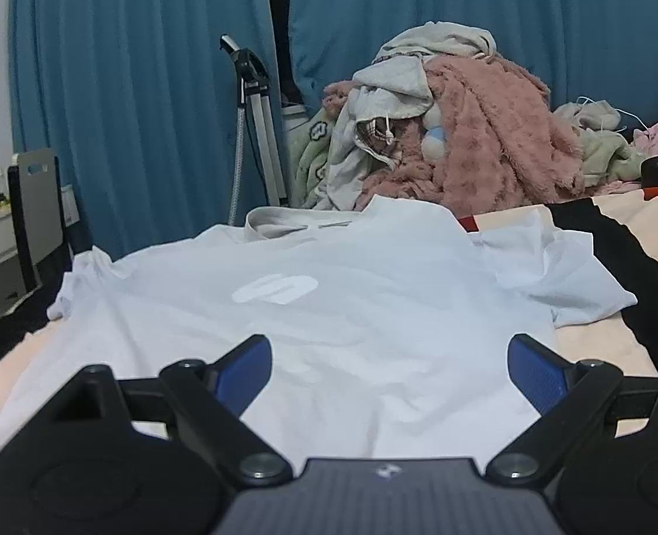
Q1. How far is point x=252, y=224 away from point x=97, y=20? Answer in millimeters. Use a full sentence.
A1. Going straight from point x=252, y=224 to point x=97, y=20 covers 1524mm.

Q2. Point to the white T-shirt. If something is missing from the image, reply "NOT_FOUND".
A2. x=325, y=308

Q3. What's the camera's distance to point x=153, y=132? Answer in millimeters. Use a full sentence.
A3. Measured from the camera, point x=153, y=132 is 1564mm away.

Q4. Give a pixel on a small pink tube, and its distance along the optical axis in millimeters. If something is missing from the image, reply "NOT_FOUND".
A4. NOT_FOUND

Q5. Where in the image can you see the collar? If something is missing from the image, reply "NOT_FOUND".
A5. x=291, y=219

